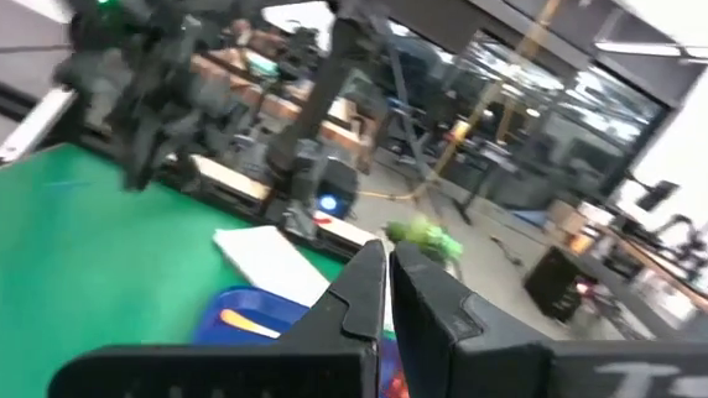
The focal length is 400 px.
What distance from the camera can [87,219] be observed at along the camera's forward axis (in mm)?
530

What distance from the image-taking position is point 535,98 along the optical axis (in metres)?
4.479

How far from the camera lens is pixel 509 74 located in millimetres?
4361

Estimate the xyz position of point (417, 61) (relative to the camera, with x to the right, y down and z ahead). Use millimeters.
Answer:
(688, -1487, 4276)

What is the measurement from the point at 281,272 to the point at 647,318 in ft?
10.119

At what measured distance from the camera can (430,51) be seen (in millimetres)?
4241

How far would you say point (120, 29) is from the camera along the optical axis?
0.390 meters

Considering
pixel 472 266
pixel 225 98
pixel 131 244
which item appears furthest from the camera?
pixel 472 266

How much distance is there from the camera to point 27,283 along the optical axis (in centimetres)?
40.7

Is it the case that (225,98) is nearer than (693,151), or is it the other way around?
(225,98)

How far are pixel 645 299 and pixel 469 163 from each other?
6.713 ft

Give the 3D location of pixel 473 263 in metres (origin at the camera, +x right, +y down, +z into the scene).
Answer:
(1.018, 0.551, 3.411)

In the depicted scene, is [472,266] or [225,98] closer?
[225,98]

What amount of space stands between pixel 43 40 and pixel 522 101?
14.871 feet

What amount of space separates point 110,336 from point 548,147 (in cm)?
503.9

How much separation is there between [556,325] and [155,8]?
3.378 metres

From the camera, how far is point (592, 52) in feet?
14.113

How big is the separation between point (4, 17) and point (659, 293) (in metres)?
5.376

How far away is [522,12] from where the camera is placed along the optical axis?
4141 millimetres

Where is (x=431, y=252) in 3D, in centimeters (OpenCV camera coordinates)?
(11.5, 8.0, 59.8)

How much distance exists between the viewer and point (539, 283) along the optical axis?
329.8cm

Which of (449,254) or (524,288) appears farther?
(524,288)

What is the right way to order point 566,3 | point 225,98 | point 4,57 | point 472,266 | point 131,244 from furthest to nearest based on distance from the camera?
point 566,3 > point 472,266 > point 4,57 > point 131,244 > point 225,98
